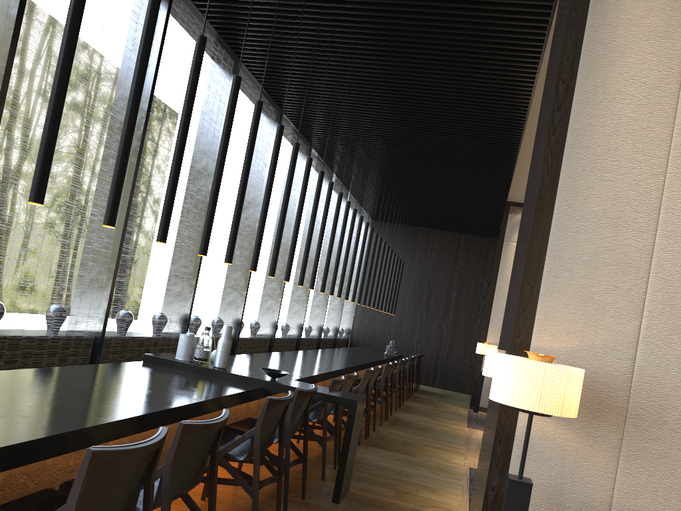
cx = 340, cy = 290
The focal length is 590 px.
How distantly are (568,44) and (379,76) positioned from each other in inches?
140

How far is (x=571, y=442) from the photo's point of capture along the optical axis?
9.28 feet

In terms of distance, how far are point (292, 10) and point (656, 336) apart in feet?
13.7

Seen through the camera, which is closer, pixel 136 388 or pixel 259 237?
pixel 136 388

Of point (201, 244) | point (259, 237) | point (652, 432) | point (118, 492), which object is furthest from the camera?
point (259, 237)

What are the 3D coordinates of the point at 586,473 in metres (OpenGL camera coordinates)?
(1.17, -0.87, -2.81)

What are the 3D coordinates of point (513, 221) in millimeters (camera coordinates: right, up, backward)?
(3428, 1355, -11650)

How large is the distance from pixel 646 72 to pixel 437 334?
12.1 meters

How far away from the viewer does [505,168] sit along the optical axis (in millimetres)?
8729

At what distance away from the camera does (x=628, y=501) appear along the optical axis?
276 cm

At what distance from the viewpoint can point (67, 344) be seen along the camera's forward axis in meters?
4.70

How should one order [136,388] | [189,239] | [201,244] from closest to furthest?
1. [136,388]
2. [201,244]
3. [189,239]

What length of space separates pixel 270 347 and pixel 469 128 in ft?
14.7

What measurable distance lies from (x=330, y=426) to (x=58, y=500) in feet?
11.0

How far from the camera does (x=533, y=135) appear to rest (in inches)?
310

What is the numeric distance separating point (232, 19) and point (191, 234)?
2.25 m

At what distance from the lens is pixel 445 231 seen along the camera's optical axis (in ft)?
49.0

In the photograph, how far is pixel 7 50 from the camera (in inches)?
142

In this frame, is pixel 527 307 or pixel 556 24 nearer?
pixel 527 307

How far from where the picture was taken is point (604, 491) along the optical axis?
2.78 metres

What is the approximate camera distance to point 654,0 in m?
2.91

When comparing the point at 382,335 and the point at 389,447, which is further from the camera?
the point at 382,335

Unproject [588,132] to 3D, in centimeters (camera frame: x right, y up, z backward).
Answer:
(124, 79, -293)
